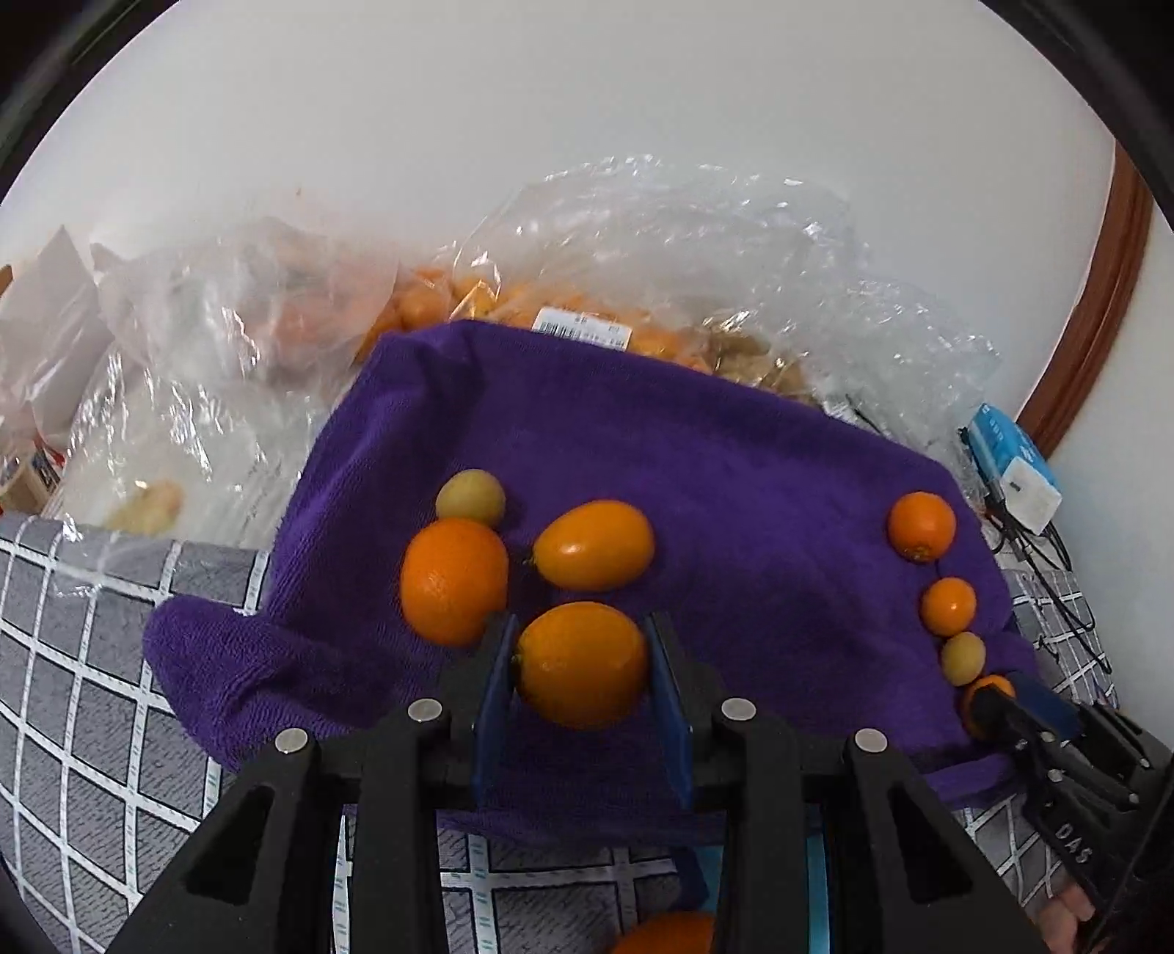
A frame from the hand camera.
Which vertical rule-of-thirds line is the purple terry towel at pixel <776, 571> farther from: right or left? Left.
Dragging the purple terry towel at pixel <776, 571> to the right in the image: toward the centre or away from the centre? Away from the centre.
